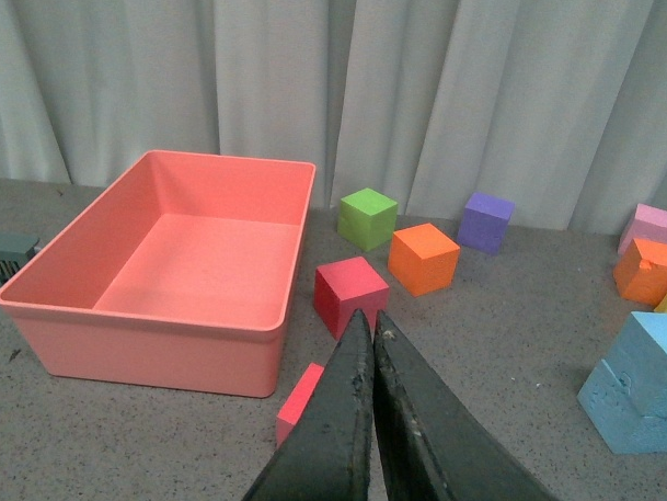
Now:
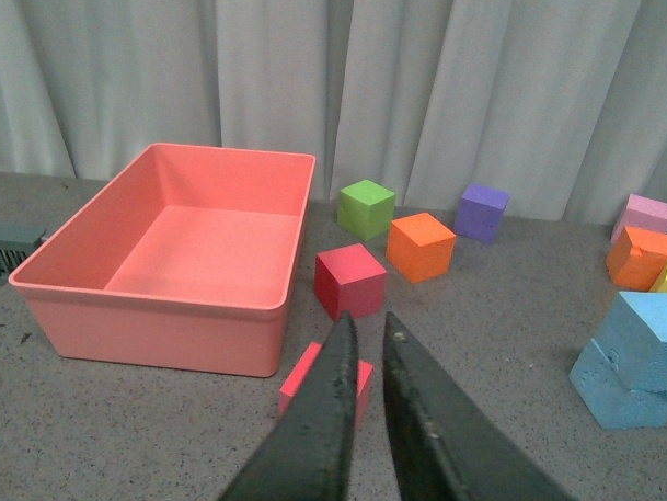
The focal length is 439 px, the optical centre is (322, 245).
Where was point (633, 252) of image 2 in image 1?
[643, 265]
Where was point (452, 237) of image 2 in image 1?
[456, 249]
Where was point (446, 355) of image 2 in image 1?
[450, 374]
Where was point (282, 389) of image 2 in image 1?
[279, 413]
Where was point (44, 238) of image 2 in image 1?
[37, 248]
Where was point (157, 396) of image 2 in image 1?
[150, 418]
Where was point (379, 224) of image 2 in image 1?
[381, 234]
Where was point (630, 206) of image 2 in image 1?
[638, 216]
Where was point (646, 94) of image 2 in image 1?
[656, 102]
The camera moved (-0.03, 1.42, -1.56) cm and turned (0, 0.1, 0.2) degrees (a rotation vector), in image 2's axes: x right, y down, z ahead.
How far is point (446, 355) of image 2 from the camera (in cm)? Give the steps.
Match in image 1: (450, 374)
Lens distortion: small
Without the rotation = (450, 374) rotated by (0, -0.1, -0.2) degrees = (450, 373)
Disparity in y = 373 - 355 = 18 px
Pixels from centre = 373 - 245 = 128 px
Depth = (focal length × move down - pixels from centre × move ahead) / disparity = (439 × 1.42 - 128 × (-1.56)) / 18 = (623.38 - (-199.68)) / 18 = 823.06 / 18 = 45.7 cm
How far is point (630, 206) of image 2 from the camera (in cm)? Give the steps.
Match in image 1: (638, 216)
Lens distortion: small
Without the rotation = (638, 216) rotated by (0, -0.1, -0.2) degrees = (637, 215)
Disparity in y = 215 - 206 = 9 px, too small to triangulate
Depth by eye ≈ 63.4 cm
